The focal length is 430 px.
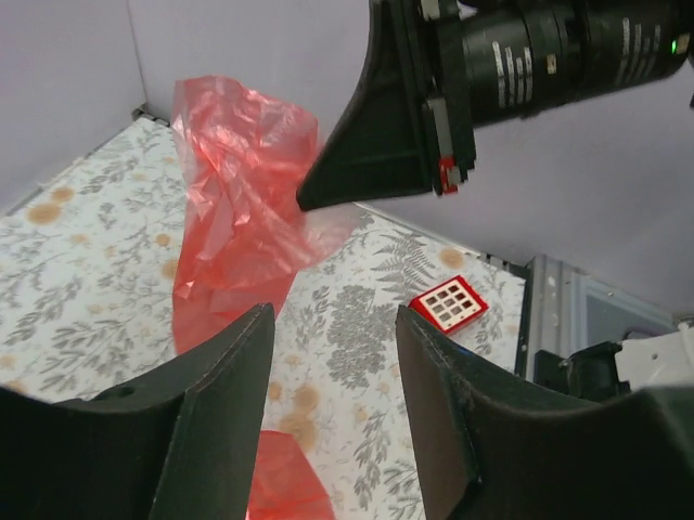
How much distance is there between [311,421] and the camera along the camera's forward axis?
480 mm

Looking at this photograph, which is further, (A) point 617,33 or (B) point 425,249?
(B) point 425,249

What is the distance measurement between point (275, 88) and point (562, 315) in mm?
565

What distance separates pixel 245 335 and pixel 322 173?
0.15m

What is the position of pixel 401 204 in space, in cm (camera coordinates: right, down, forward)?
(10.6, -10.0, 71.2)

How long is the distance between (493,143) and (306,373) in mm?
409

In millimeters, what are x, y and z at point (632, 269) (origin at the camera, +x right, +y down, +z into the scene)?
(474, 8, 677)

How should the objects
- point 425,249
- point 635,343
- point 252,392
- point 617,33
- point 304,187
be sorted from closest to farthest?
point 252,392
point 617,33
point 304,187
point 635,343
point 425,249

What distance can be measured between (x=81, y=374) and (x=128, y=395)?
47.2 centimetres

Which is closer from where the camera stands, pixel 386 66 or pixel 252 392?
pixel 252 392

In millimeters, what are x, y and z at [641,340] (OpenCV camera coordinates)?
(300, 76, 416)

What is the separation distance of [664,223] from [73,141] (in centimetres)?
88.7

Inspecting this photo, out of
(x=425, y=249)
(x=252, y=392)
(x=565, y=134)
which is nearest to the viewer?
(x=252, y=392)

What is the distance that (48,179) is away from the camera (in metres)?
0.61

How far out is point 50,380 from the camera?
45.0 centimetres

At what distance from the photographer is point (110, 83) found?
2.199 feet

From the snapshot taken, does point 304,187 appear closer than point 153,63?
Yes

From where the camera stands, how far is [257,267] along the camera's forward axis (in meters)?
0.26

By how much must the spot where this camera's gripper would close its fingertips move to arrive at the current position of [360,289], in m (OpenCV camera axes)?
(0.033, 0.019, 0.456)

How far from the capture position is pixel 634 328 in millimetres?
667

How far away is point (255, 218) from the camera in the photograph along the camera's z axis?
0.846ft

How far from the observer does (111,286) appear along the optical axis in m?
0.53

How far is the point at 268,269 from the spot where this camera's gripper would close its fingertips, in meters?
0.12

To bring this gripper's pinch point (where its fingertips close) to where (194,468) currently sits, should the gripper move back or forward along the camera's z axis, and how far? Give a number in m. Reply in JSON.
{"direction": "back", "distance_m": 0.079}

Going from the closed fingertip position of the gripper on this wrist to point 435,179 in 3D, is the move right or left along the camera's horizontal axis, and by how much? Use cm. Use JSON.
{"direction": "right", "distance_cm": 5.2}

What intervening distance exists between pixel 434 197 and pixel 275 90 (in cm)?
30.2

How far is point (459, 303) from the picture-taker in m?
0.58
